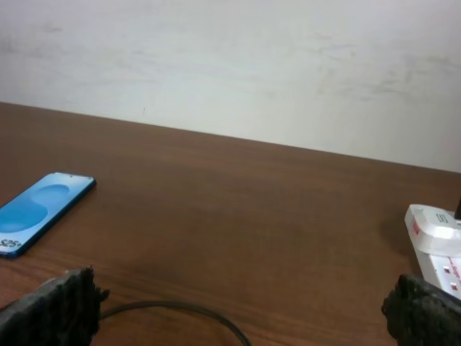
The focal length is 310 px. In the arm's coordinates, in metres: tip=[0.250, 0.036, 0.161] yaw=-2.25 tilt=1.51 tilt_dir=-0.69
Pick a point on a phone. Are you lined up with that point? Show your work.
Phone: pixel (5, 234)
Spot straight below the gripper: below the image
Offset right in the image: about -0.254 m
Offset up in the image: about 0.195 m
Image right, in the arm's axes = (cos(yaw), sin(yaw)) = (cos(-2.25), sin(-2.25)) = (-0.628, -0.778)
Image up, in the arm's axes = (-sin(yaw), cos(yaw)) = (0.778, -0.628)
Move = offset right * image right + offset up * image up = -0.254 * (-0.628, -0.778) + 0.195 * (0.778, -0.628) = (0.311, 0.075) m
New position = tip + move = (0.250, 0.036) + (0.311, 0.075) = (0.561, 0.111) m
Distance to move = sqrt(0.311^2 + 0.075^2) = 0.320 m
Lined up (within 0.02 m)? 0.320 >= 0.02, so no
